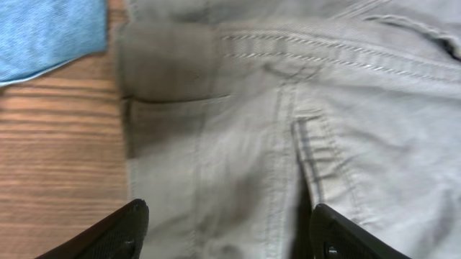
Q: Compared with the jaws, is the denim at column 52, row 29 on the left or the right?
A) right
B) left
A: B
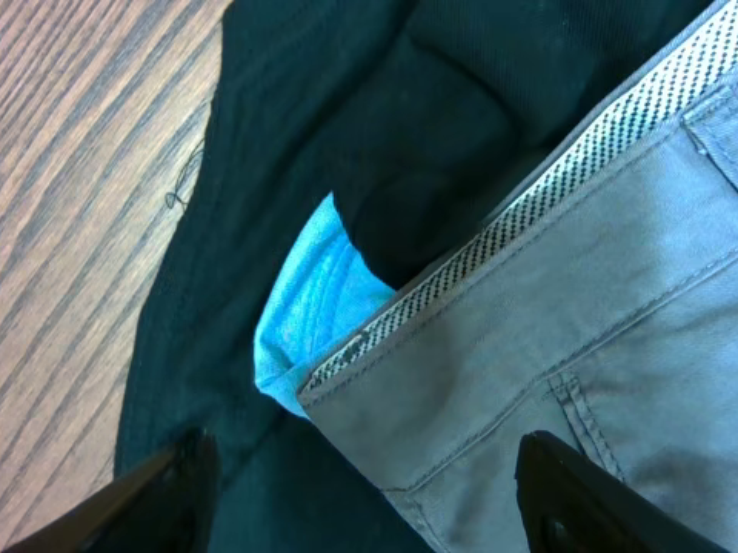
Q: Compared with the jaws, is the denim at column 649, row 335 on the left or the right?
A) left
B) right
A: B
